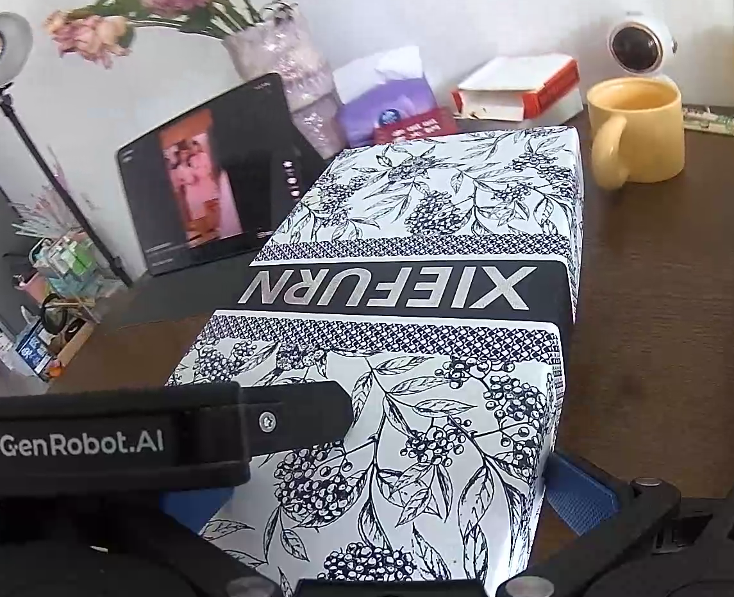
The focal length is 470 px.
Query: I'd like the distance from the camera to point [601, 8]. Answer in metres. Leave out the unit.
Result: 0.435
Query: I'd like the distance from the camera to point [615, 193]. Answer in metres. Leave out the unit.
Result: 0.371
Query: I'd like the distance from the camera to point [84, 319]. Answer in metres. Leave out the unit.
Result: 1.767
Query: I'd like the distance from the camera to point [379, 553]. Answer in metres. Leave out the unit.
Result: 0.100
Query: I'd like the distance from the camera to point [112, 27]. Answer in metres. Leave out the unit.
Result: 0.469
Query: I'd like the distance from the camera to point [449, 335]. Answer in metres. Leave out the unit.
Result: 0.133
